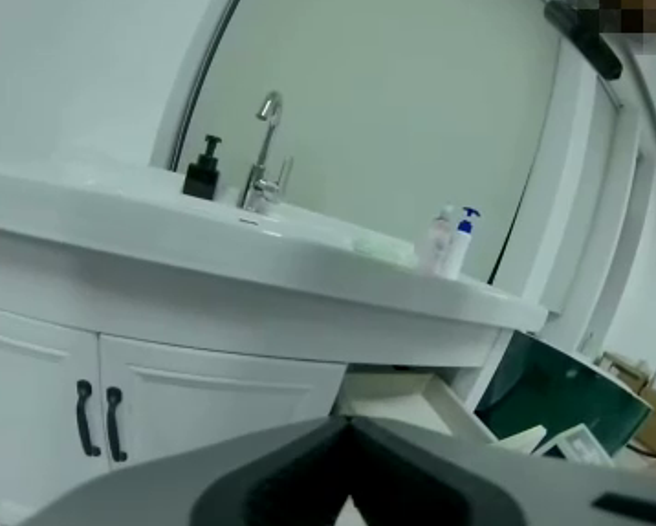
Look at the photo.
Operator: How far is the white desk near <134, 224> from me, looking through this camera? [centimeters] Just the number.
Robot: 19.8
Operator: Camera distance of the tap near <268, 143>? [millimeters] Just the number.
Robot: 615
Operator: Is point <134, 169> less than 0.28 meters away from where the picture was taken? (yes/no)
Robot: no
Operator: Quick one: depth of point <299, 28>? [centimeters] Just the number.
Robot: 78.0
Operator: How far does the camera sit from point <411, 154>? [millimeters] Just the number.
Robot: 1029
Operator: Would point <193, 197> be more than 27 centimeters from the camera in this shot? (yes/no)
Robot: yes
